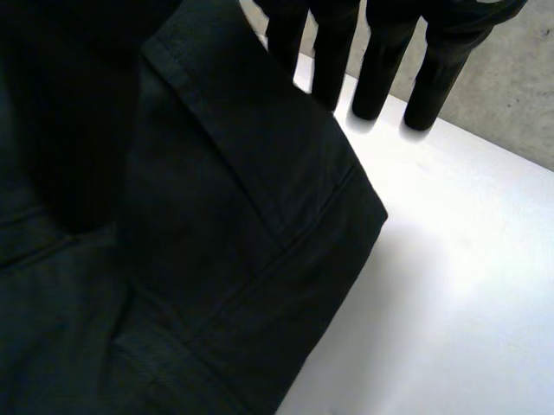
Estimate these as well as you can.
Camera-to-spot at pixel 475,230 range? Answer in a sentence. The camera is separated from the spot at pixel 475,230 by 26.1 centimetres.
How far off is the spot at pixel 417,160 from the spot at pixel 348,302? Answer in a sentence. In the real scene, the spot at pixel 348,302 and the spot at pixel 417,160 are separated by 23.6 centimetres, point to point.
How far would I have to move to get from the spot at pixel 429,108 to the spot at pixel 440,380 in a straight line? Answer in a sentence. The distance of the spot at pixel 429,108 from the spot at pixel 440,380 is about 11.4 centimetres.
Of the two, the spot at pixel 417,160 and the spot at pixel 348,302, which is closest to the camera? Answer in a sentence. The spot at pixel 417,160 and the spot at pixel 348,302 differ in depth, and the closer of them is the spot at pixel 348,302.
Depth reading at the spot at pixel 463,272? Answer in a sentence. The estimated depth of the spot at pixel 463,272 from the camera is 21.2 centimetres.
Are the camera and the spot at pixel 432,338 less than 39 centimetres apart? Yes
